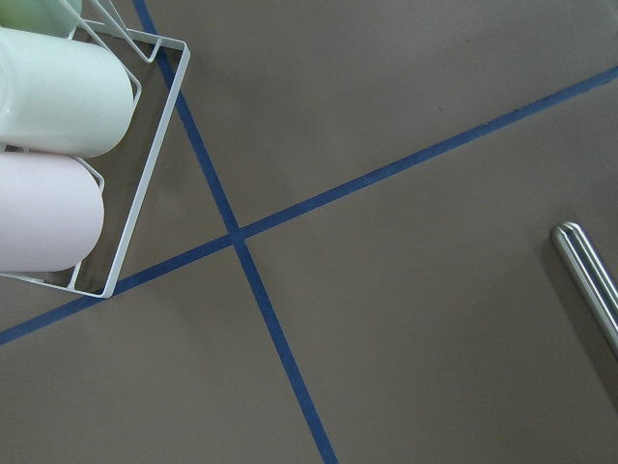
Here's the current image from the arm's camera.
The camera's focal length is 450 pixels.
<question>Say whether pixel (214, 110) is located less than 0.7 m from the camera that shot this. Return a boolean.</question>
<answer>true</answer>
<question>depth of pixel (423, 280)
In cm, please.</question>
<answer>36.2 cm or so.</answer>
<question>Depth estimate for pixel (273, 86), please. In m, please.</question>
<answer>Roughly 0.396 m.</answer>
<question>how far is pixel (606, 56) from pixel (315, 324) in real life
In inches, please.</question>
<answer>About 13.9 in apart.</answer>
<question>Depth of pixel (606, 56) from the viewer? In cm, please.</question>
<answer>Somewhere near 40.1 cm.</answer>
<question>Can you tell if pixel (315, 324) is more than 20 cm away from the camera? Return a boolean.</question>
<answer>true</answer>
